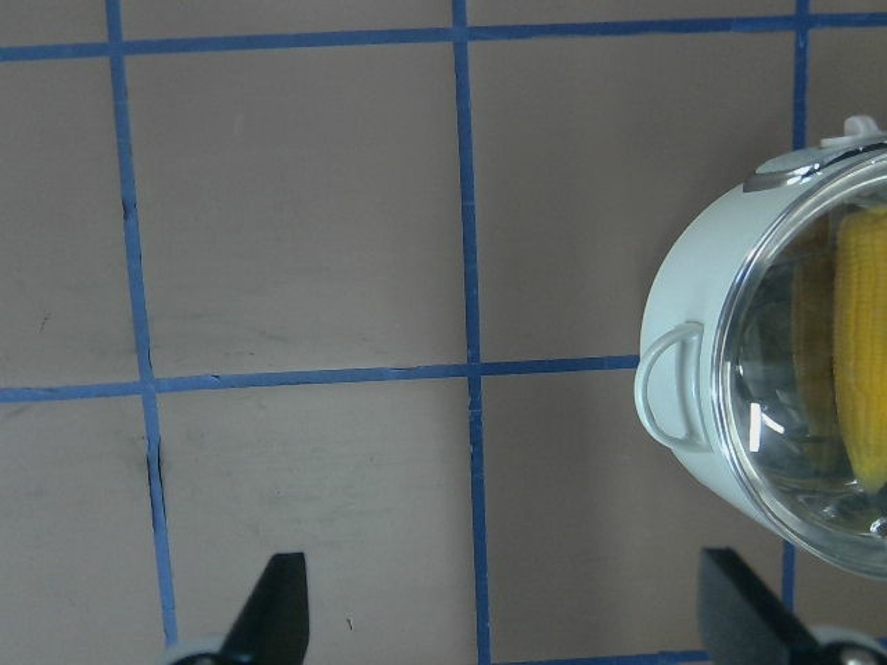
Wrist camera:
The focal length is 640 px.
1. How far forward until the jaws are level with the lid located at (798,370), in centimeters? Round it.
about 27 centimetres
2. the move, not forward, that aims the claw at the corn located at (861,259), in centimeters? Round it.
right by 24 centimetres, up by 8 centimetres
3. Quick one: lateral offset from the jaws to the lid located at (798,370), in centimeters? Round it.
right by 22 centimetres
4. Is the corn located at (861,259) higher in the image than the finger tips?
yes
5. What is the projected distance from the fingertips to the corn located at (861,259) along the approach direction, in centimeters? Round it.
about 23 centimetres
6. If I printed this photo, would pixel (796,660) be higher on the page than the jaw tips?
no
